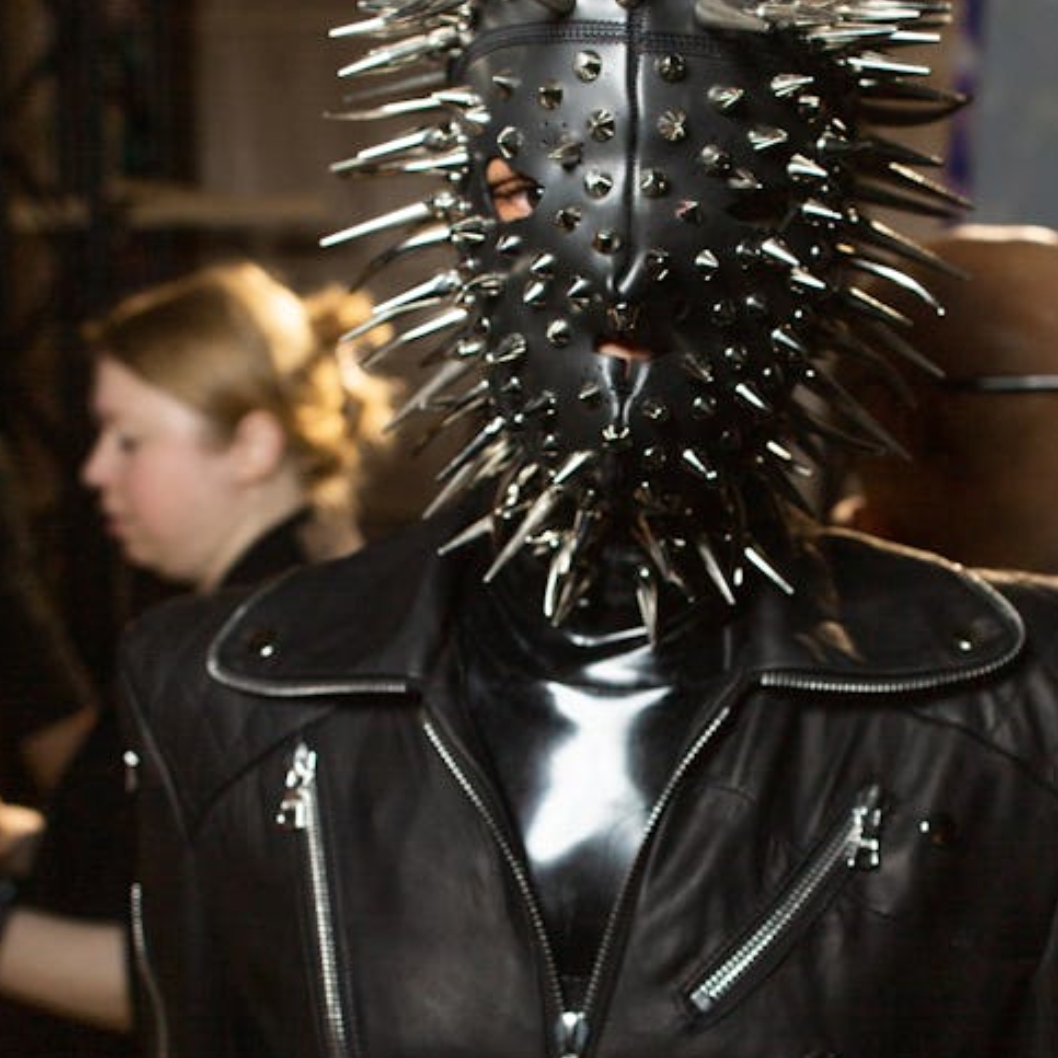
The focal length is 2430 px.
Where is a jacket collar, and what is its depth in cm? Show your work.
Location: (772, 636)
Opposite edges: (217, 636), (1015, 623)
Span in the image = √((1015 − 217)² + (636 − 623)²) = 798 px
True span ≈ 39.3 cm
Distance = focal length × true span ÷ span in the image = 2430 × 39.3 ÷ 798 = 119.7 cm
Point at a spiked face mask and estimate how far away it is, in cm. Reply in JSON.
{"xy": [653, 158], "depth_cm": 105.8}
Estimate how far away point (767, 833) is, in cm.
115.1
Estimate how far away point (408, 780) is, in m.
1.18
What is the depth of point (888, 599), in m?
1.20
